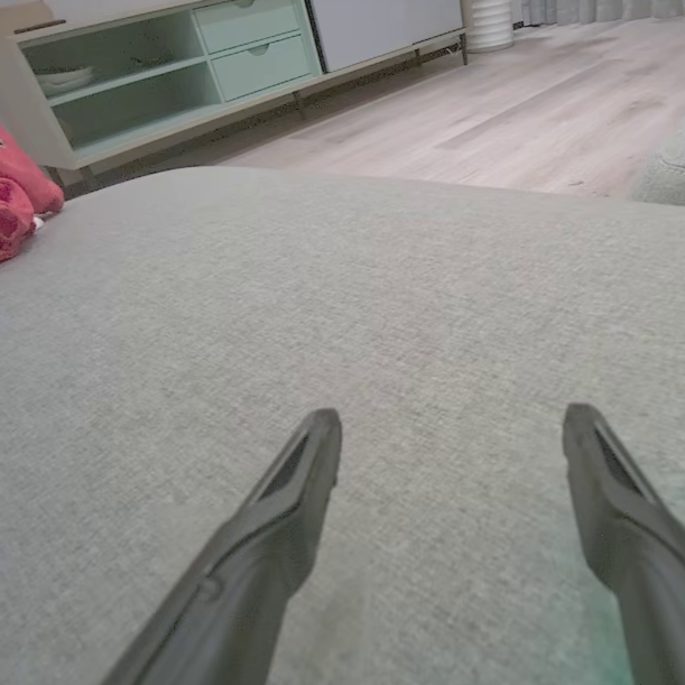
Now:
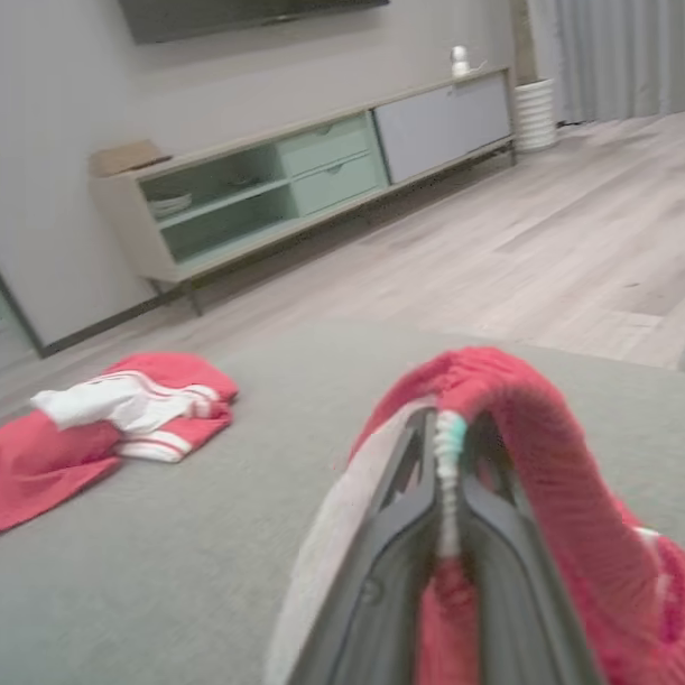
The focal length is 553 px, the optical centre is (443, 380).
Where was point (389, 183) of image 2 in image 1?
[323, 71]
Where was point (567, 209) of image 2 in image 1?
[517, 108]
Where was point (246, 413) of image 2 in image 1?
[37, 245]
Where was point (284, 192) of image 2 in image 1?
[200, 72]
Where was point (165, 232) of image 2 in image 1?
[58, 110]
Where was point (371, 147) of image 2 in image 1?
[302, 27]
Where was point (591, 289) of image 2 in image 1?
[534, 187]
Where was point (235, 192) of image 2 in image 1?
[144, 69]
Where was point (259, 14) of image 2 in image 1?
out of view
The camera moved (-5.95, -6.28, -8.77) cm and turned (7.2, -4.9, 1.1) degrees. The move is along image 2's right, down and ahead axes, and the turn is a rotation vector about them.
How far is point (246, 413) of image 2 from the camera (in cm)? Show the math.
Same point in image 1: (37, 245)
Lens distortion: too large to triangulate
Depth ≈ 45.3 cm
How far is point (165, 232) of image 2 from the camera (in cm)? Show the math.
Same point in image 1: (58, 110)
Lens distortion: too large to triangulate
Depth ≈ 193.1 cm
